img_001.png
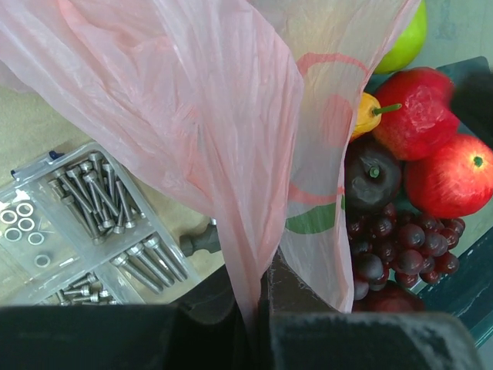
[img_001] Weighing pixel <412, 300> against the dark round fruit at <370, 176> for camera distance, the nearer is the dark round fruit at <370, 176>.
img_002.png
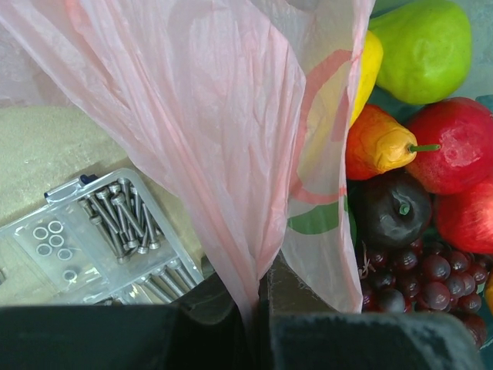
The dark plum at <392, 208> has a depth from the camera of 23 cm.
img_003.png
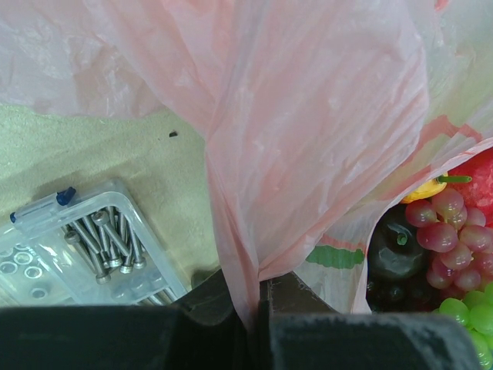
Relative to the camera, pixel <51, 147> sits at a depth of 19 cm.
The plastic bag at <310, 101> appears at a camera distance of 14 cm.
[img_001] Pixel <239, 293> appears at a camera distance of 8 cm.
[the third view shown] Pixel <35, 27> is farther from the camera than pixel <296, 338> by 13 cm.
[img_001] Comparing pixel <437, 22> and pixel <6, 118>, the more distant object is pixel <437, 22>.
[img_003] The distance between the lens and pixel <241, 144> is 13 cm.
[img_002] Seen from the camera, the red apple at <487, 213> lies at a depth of 24 cm.
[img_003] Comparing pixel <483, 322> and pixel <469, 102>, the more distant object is pixel <483, 322>.
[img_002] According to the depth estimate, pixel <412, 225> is 24 cm from the camera.
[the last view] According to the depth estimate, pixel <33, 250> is 21 cm from the camera.
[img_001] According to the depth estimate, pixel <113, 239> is 25 cm from the camera.
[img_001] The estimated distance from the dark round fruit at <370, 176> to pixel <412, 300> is 13 cm.
